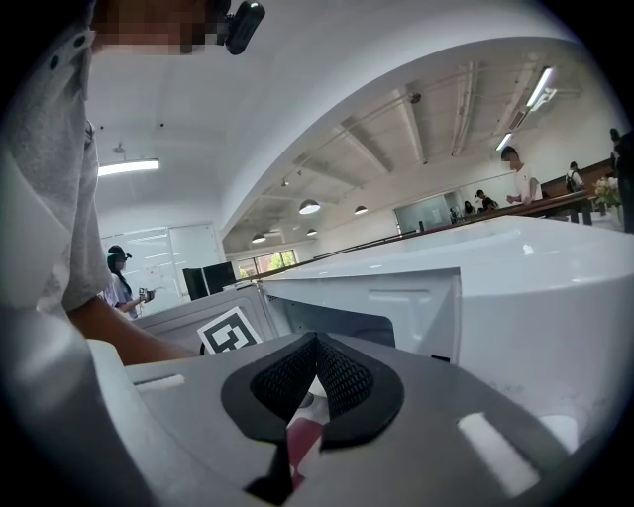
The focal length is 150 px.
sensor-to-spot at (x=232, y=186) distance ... 2.32 meters
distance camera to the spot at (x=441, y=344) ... 0.07 meters
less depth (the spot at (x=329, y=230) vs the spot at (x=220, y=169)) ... The spot at (x=220, y=169)
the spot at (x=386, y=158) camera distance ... 3.82 meters
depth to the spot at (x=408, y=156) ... 3.72 meters
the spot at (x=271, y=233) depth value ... 5.40 meters
